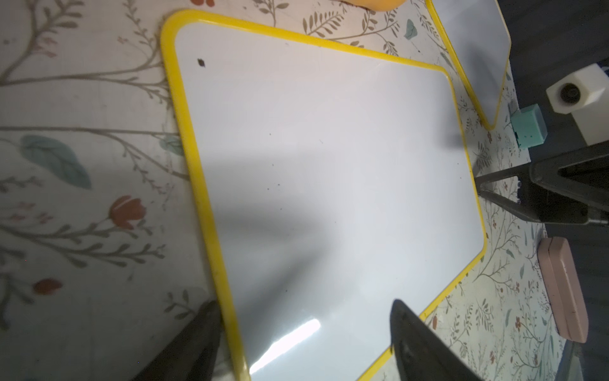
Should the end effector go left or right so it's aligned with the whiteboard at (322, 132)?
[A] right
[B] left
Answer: A
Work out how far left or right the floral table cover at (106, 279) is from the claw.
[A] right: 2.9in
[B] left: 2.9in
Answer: B
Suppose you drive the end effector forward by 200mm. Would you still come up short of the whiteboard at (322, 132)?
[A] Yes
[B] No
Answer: B
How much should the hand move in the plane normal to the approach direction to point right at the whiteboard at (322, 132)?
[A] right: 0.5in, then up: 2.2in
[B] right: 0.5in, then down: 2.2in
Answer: A
